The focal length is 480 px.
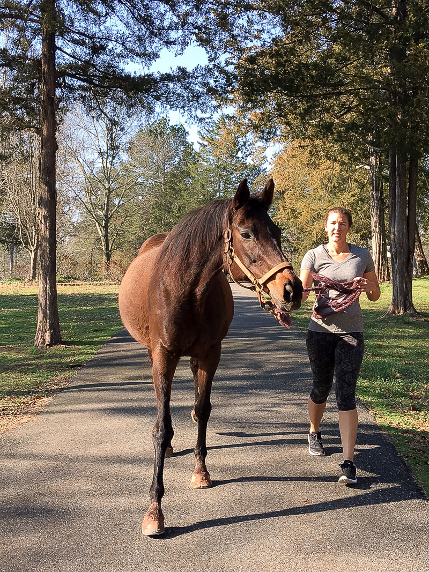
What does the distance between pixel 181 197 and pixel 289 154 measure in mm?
17467

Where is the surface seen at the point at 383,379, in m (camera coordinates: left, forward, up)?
(-2.49, 7.06, -1.38)

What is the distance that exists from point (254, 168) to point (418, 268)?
17417 millimetres

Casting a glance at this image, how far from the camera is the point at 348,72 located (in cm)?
1291

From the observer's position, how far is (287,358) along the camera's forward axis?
28.2 feet

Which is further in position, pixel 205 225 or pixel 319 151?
pixel 319 151

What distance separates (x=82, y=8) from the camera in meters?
9.09

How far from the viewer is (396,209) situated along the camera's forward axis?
1337 cm

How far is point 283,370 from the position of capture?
7.67m

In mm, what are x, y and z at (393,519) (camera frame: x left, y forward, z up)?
(-1191, 3189, -1553)

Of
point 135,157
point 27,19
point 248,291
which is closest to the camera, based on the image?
point 27,19

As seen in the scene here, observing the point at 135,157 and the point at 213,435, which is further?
the point at 135,157

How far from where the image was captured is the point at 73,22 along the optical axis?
913 cm

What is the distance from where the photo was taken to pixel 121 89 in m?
10.1

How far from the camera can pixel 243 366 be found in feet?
26.3

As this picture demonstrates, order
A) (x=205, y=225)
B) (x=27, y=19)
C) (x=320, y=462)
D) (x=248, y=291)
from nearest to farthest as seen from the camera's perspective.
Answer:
(x=205, y=225), (x=320, y=462), (x=27, y=19), (x=248, y=291)

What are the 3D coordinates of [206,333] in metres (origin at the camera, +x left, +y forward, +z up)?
(0.06, 3.55, -0.35)

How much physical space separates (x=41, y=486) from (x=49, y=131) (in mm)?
7710

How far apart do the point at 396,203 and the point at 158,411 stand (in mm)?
11756

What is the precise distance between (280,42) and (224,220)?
35.8ft

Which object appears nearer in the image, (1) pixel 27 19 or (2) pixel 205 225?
(2) pixel 205 225

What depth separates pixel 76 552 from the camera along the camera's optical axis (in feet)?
9.19

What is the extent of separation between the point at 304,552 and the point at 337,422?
259 cm
